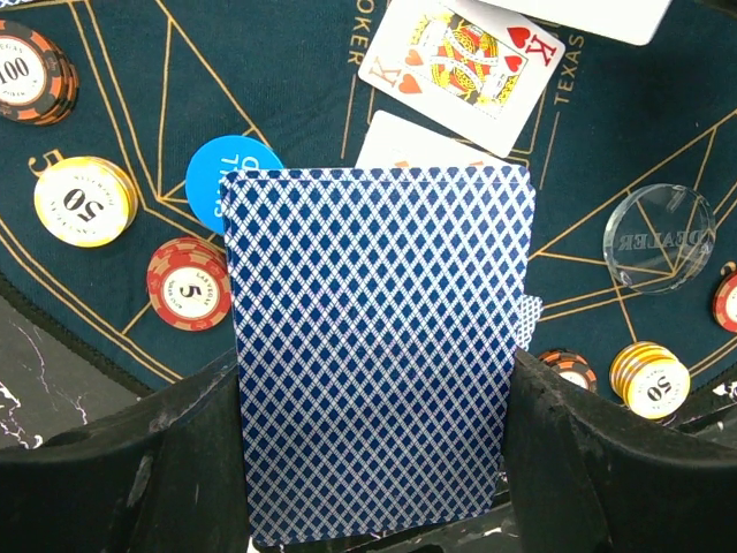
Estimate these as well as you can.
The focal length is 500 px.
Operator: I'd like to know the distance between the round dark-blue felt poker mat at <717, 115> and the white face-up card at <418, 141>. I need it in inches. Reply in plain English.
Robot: It's about 6.6 inches.
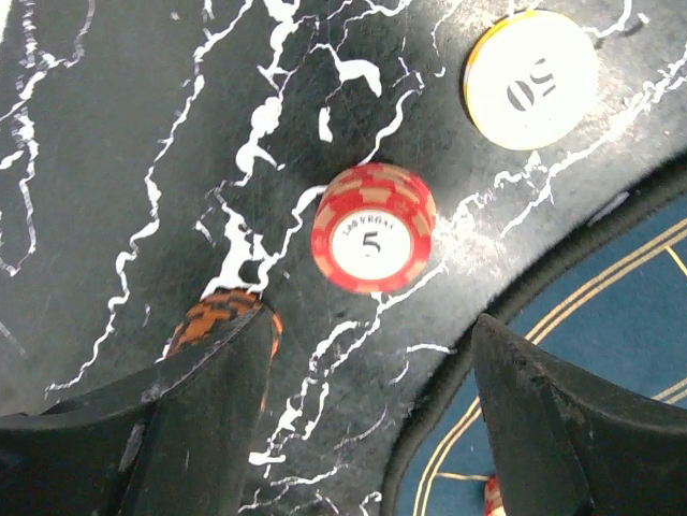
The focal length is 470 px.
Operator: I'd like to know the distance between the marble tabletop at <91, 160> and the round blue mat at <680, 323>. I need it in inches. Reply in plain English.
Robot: It's about 9.4 inches.
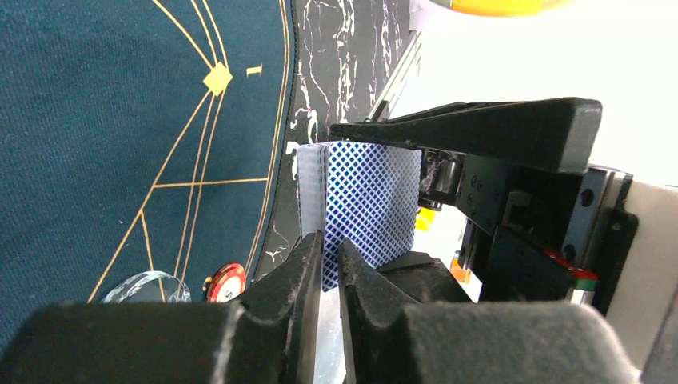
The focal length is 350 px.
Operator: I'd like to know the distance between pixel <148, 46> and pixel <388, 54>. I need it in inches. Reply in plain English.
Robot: It's about 16.4 inches.
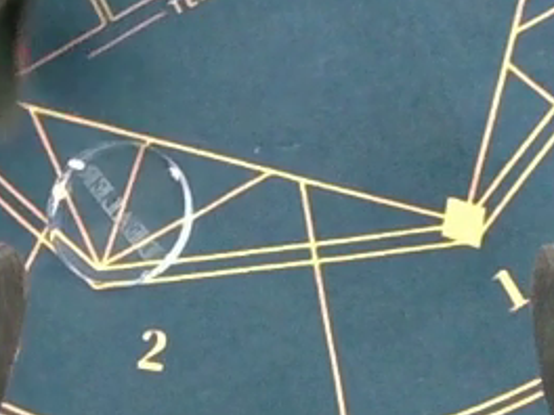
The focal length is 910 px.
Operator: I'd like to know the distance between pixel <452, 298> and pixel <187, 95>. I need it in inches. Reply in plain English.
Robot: It's about 5.7 inches.
